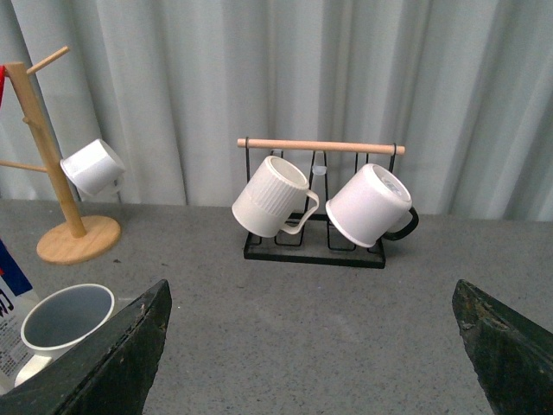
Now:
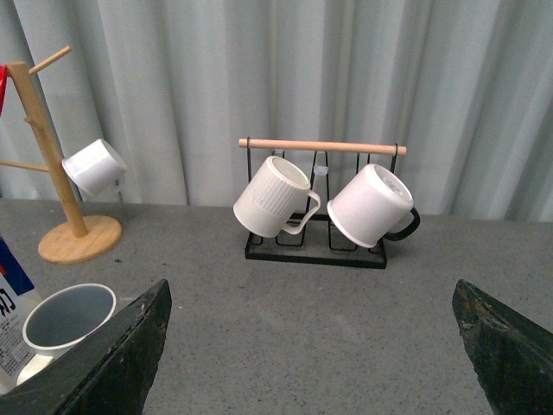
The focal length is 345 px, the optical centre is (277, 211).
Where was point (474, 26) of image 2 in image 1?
[472, 25]
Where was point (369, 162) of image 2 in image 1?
[367, 161]
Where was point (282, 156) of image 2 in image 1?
[281, 155]
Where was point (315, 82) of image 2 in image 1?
[314, 82]
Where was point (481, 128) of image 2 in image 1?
[480, 127]
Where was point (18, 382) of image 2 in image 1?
[17, 383]
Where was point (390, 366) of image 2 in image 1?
[389, 365]
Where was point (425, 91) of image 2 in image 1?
[424, 90]
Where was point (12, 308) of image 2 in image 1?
[10, 308]
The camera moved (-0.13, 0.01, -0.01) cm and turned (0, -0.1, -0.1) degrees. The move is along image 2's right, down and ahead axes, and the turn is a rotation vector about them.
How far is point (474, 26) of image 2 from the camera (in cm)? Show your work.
Match in image 1: (472, 25)
Lens distortion: small
Without the rotation = (472, 25) rotated by (0, 0.1, 0.1) degrees = (473, 25)
Shift in x = 473 - 474 = -1 px, too small to triangulate
Estimated depth: about 51.6 cm
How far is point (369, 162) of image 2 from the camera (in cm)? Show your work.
Match in image 1: (367, 161)
Lens distortion: small
Without the rotation = (367, 161) rotated by (0, 0.1, 0.1) degrees = (368, 161)
Shift in x = 368 - 369 = -1 px, too small to triangulate
Estimated depth: about 54.9 cm
